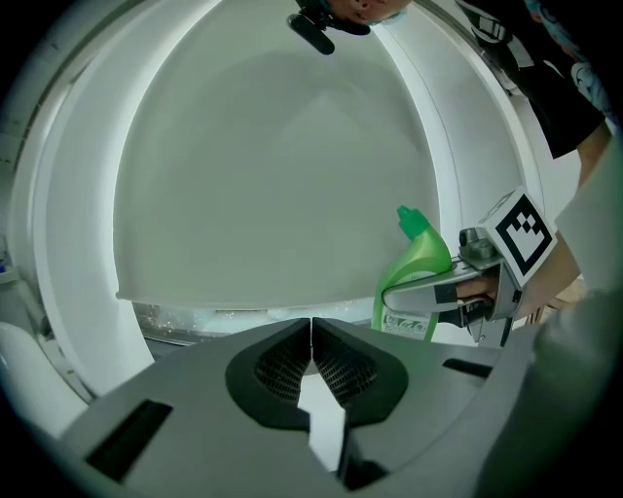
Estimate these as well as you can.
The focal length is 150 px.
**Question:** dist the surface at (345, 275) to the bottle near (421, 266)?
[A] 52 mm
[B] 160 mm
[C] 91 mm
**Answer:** B

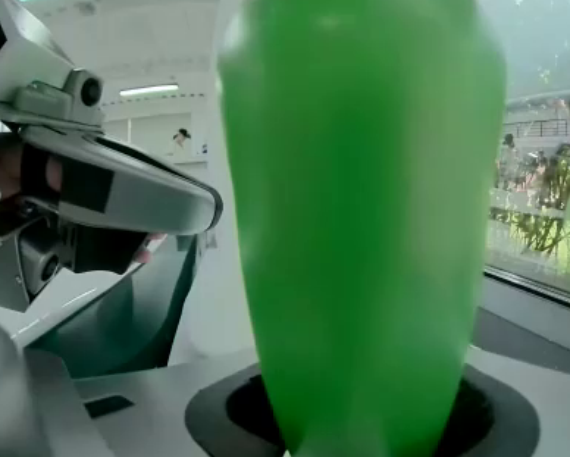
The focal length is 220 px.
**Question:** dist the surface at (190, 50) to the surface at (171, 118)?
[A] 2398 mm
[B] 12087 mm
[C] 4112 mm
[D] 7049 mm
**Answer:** A

